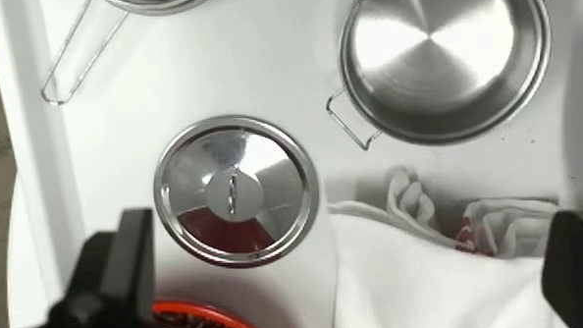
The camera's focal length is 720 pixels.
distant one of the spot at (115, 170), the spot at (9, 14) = the spot at (115, 170)
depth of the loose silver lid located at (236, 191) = 43 centimeters
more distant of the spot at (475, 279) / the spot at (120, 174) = the spot at (120, 174)
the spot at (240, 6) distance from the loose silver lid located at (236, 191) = 11 centimeters
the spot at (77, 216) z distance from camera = 46 centimeters
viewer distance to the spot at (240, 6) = 40 centimeters
